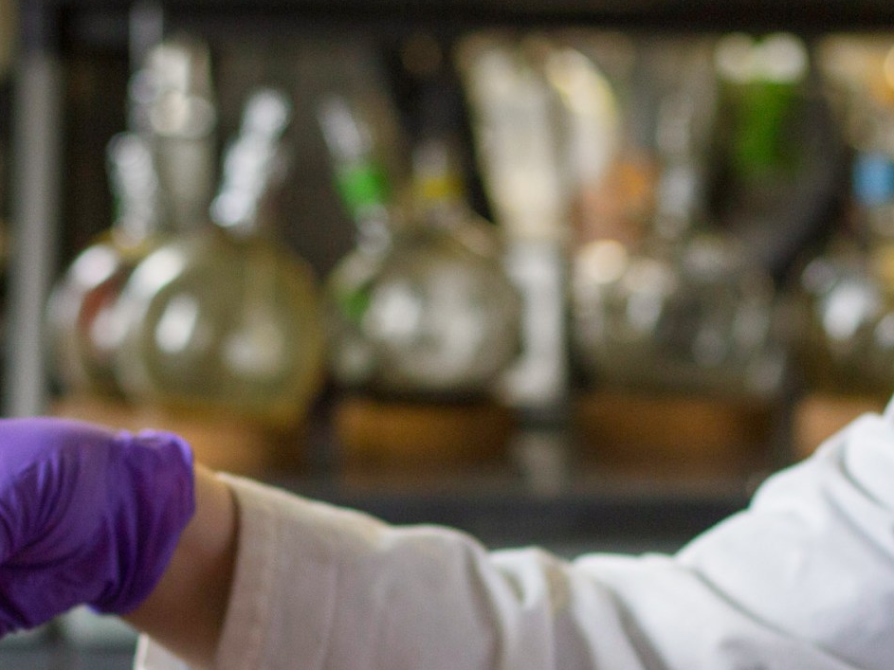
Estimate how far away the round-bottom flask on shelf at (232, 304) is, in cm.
215.2
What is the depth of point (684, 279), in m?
2.369
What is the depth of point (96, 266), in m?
2.207
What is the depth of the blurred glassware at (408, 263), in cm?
226.8
